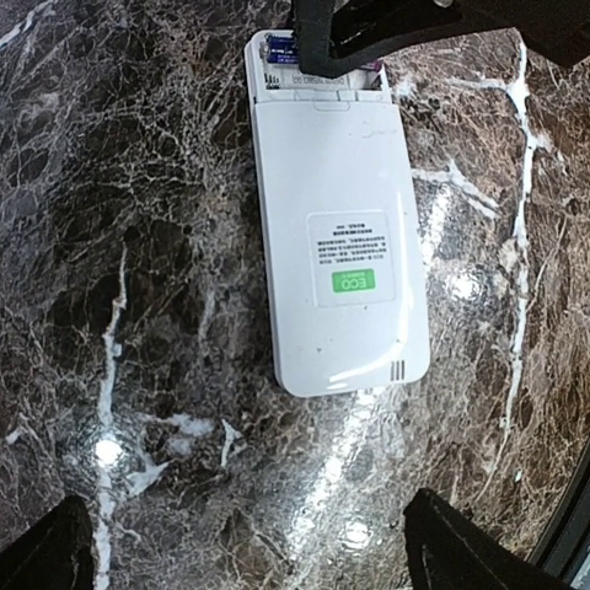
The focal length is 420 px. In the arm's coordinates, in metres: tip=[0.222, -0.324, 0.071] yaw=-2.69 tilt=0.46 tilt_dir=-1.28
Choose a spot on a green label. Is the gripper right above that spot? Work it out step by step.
Green label: at (347, 282)
Where the gripper would land: (236, 447)
Gap right in the picture: about 0.036 m
Gap up in the picture: about 0.059 m
Picture right, in the arm's axes = (cos(yaw), sin(yaw)) = (cos(-2.69), sin(-2.69)) = (-0.900, -0.436)
Picture up, in the arm's axes = (-sin(yaw), cos(yaw)) = (0.436, -0.900)
Move = gap right * picture right + gap up * picture up = 0.036 * (-0.900, -0.436) + 0.059 * (0.436, -0.900) = (-0.007, -0.069) m
Target = tip + move = (0.222, -0.324) + (-0.007, -0.069) = (0.215, -0.393) m
Distance to move = sqrt((-0.007)^2 + (-0.069)^2) = 0.069 m
Lined up (within 0.02 m)? 0.069 >= 0.02, so no
